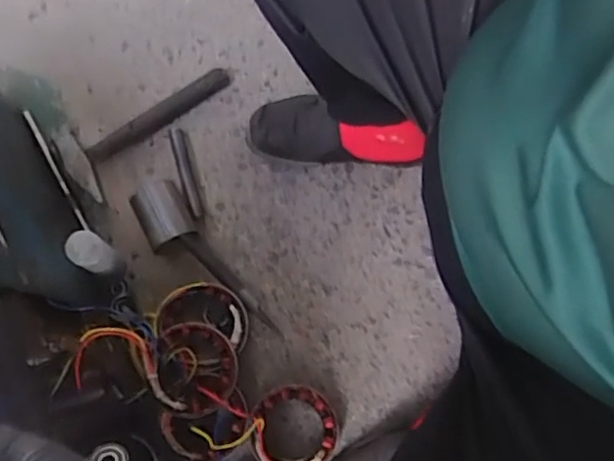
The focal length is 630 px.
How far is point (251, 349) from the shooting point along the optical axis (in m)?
0.902

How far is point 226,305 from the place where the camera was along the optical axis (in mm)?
867

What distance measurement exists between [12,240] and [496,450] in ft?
1.826

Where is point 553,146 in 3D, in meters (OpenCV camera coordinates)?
(0.134, -0.046, 0.345)

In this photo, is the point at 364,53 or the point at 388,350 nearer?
the point at 364,53

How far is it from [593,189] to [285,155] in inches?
23.93

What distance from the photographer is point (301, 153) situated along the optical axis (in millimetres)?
904

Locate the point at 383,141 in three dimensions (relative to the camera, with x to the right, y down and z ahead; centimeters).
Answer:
(10.1, -11.8, 84.6)

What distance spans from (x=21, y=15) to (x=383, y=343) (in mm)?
769

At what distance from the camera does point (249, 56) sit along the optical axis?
998 mm

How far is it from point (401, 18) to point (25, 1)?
2.510ft

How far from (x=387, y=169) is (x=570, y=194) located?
1.940ft

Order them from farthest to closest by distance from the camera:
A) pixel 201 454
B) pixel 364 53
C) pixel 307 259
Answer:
pixel 307 259
pixel 201 454
pixel 364 53

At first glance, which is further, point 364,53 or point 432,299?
point 432,299

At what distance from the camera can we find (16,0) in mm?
1027

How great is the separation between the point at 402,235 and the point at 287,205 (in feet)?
0.569

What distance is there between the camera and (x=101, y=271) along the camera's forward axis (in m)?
0.858

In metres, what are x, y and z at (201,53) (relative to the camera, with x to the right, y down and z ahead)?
(-0.164, -0.276, 0.989)

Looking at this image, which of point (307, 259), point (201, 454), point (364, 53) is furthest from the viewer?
point (307, 259)

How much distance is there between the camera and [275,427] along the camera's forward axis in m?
0.874

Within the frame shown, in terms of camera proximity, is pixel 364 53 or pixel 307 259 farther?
pixel 307 259

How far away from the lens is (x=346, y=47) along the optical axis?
1.795ft

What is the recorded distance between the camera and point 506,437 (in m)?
0.440
